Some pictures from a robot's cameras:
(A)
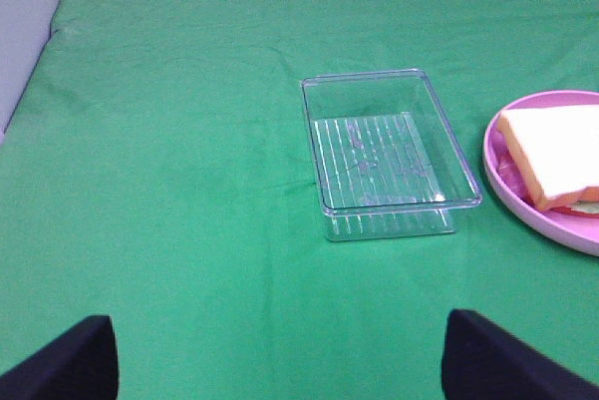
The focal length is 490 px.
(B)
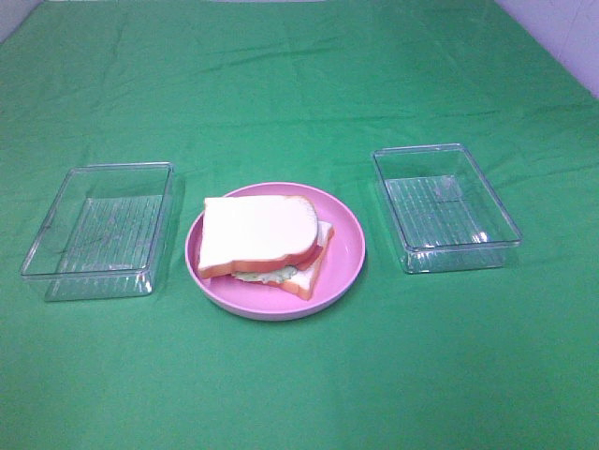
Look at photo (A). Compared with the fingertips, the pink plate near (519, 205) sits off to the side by 21.6 cm right.
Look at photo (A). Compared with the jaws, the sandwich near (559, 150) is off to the right.
